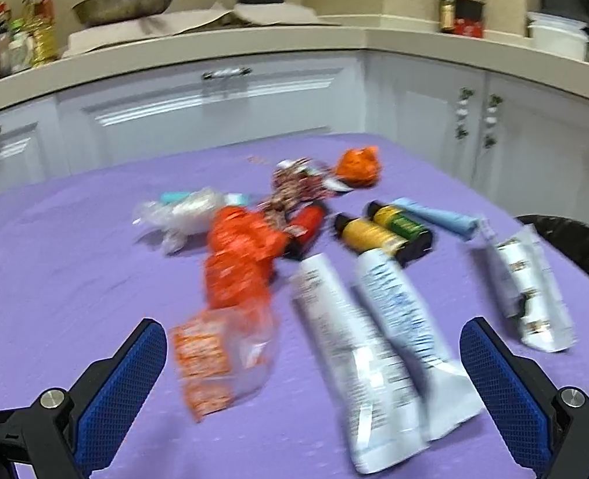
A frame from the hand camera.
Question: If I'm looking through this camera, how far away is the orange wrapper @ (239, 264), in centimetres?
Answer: It's roughly 22.4 cm from the lens.

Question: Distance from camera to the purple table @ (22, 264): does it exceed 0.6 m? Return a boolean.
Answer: False

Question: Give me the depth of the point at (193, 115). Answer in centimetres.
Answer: It's 78.5 cm away.

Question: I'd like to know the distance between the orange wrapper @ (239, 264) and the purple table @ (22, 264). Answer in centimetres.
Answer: approx 24.2 cm

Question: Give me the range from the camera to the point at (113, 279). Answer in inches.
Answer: Close to 10.5 in.

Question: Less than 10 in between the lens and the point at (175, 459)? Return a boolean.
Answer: True

